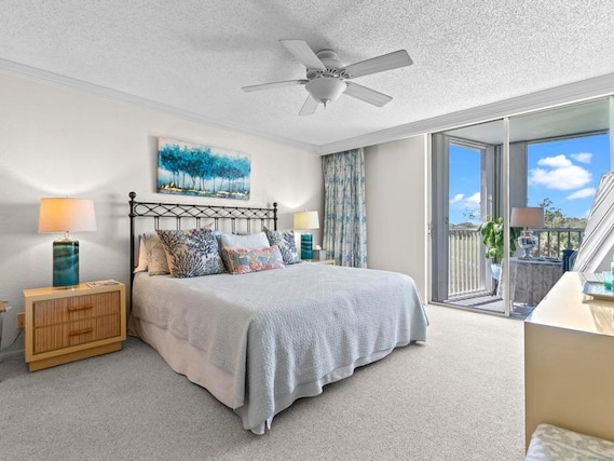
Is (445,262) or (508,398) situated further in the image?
(445,262)

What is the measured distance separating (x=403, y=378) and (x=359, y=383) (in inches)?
13.2

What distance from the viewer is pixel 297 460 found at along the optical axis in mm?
1554

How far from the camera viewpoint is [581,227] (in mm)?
3623

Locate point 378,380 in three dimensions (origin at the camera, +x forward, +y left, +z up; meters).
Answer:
(2.36, -0.51, -1.09)

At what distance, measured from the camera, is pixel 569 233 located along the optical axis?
146 inches

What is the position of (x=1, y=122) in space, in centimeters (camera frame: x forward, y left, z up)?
(259, 257, 91)

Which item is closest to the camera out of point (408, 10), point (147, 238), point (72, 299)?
point (408, 10)

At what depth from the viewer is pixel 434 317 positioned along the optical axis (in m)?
3.95

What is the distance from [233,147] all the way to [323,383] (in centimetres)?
319

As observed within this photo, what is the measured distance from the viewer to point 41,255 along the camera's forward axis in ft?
9.16

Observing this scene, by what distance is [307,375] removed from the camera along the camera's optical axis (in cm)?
201

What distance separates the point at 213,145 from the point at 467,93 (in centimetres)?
294

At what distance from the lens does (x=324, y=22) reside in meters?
2.14

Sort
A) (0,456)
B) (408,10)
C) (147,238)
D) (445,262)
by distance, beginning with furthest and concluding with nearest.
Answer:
(445,262), (147,238), (408,10), (0,456)

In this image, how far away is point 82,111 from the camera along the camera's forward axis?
3.01 metres

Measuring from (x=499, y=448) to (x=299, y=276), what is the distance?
1766 millimetres

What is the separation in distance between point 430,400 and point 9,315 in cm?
339

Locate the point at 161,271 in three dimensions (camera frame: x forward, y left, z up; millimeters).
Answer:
(3051, 1414, -397)

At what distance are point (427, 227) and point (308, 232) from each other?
6.14 feet

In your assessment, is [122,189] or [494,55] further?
[122,189]

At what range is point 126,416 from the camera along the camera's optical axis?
6.09 ft

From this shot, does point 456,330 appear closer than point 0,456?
No
